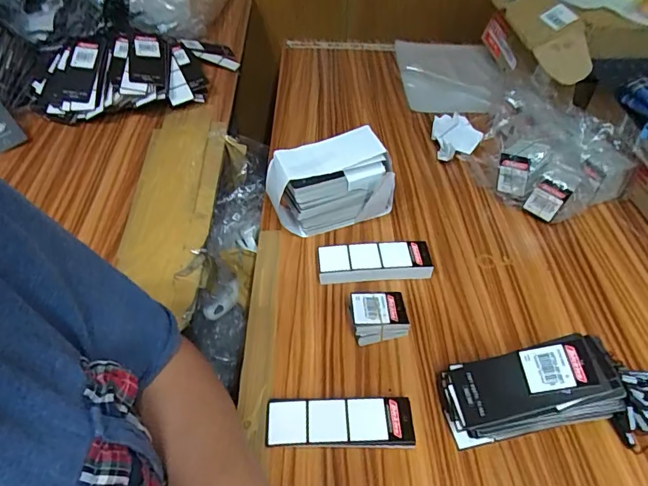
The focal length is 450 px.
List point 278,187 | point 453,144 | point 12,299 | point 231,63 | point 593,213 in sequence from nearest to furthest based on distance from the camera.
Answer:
point 12,299 < point 278,187 < point 593,213 < point 453,144 < point 231,63

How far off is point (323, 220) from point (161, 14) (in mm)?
567

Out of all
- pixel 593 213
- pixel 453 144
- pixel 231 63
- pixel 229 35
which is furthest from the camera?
pixel 229 35

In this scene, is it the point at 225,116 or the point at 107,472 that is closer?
the point at 107,472

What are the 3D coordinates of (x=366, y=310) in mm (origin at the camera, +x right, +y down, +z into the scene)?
(40, 64, 432)

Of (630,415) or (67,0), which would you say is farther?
(67,0)

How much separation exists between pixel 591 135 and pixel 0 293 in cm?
61.8

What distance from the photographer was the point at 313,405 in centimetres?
38.3

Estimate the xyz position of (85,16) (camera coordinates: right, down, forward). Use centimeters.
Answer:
(-40.4, -38.4, 76.6)

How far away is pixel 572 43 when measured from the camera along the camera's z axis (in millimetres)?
588

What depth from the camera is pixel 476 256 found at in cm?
50.6

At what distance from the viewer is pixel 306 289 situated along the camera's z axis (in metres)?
0.476

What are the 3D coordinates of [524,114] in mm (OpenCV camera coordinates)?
(263, -169, 594)

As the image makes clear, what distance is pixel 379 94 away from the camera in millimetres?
732

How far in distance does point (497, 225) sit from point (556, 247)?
70 mm

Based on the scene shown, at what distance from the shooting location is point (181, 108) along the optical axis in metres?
0.715

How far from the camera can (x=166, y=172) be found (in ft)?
2.021

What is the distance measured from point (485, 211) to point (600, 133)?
17.3cm

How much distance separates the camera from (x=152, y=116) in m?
0.695

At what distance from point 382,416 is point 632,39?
0.585 m

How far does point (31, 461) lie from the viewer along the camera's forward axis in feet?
0.595

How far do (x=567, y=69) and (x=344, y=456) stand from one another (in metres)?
0.559
